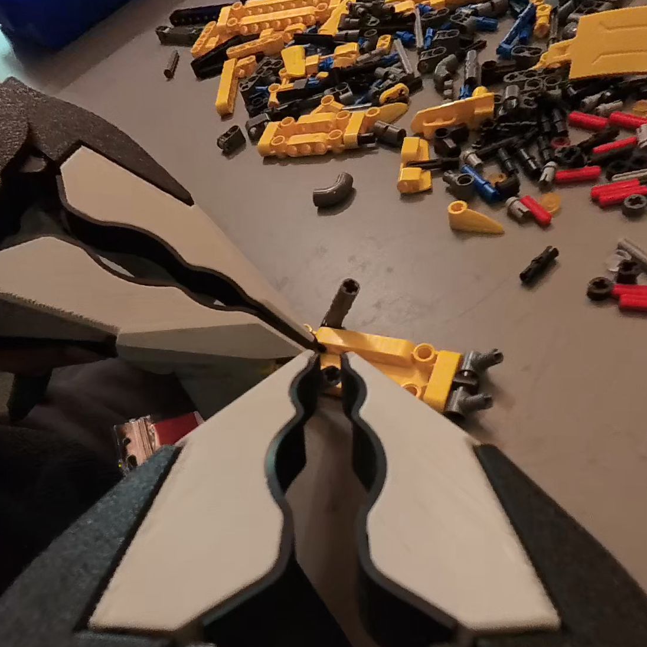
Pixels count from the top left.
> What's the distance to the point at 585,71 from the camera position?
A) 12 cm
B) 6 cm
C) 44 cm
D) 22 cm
D
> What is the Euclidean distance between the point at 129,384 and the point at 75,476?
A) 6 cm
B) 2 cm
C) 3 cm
A
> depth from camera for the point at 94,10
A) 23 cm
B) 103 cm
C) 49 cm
C
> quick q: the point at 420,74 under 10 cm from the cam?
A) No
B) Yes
A
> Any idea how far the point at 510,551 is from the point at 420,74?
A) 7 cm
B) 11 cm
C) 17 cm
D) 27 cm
D
